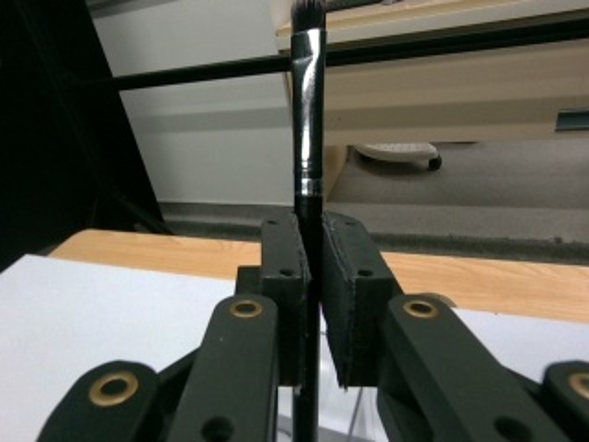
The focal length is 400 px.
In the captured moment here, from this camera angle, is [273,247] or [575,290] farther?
[575,290]

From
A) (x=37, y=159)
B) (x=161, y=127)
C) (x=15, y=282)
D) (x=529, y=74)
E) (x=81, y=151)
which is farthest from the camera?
(x=161, y=127)

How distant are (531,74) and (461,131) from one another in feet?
0.777

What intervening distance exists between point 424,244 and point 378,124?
0.441 meters

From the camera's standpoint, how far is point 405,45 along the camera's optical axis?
90.9cm

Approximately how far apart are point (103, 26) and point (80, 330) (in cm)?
137.2

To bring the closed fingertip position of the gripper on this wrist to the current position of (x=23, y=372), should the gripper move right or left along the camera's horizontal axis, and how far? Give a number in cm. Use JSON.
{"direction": "left", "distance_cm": 26.6}

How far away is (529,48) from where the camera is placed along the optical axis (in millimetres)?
1123

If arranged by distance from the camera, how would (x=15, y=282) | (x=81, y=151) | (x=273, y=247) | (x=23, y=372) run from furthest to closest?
(x=81, y=151) > (x=15, y=282) > (x=23, y=372) > (x=273, y=247)

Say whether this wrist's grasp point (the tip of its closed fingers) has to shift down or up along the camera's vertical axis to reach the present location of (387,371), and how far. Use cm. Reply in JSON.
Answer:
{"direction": "down", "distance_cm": 2.1}

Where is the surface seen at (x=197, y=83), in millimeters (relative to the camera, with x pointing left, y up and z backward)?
(355, 503, -1447)

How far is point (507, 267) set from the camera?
0.418 meters

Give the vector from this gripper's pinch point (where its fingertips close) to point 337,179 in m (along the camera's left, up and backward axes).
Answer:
(-0.198, 0.201, -1.782)

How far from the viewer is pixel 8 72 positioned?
4.080 feet

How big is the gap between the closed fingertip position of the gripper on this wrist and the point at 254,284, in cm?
3.1

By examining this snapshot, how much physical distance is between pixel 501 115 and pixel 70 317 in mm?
1263

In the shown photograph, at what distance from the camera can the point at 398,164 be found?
6.302 ft

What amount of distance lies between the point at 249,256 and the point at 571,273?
34.0 centimetres

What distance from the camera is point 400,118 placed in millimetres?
1339

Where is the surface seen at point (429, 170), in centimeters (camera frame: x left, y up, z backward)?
(-60.5, 22.7, -182.9)

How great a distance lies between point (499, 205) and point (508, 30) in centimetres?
83.5

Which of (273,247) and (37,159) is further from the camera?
(37,159)

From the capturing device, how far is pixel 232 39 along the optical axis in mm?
1303

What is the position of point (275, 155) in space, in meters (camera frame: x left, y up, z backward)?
(0.075, 0.248, -1.518)

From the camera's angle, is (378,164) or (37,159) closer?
(37,159)

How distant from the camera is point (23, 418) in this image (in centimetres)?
32.7

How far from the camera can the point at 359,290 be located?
0.075 m
